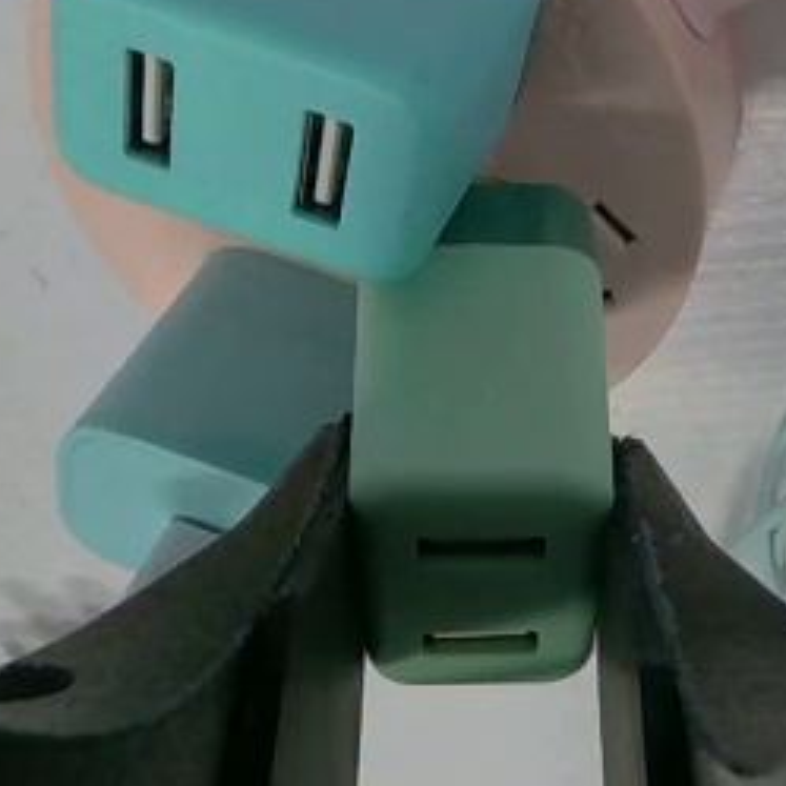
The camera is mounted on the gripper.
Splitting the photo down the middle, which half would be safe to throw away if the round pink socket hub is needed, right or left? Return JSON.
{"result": "left"}
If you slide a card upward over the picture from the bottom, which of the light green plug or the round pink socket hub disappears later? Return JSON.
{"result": "the round pink socket hub"}
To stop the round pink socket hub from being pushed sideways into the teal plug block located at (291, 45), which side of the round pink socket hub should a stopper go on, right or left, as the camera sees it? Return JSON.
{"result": "left"}
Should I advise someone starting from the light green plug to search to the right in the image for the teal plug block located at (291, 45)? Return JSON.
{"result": "no"}
